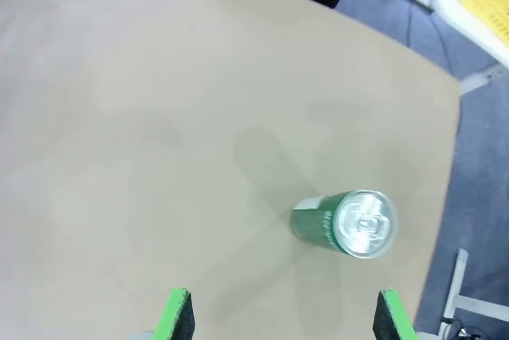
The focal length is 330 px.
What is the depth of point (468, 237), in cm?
149.2
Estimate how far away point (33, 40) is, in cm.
29.6
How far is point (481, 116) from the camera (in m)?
1.554
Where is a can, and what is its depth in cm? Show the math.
Position in the image: (353, 223)
Endpoints: (344, 192), (344, 252)
Apparent size = 252 - 192 = 60 px
Actual size: about 4.6 cm
Distance = focal length * actual size / apparent size = 330 * 4.6 / 60 = 25.3 cm
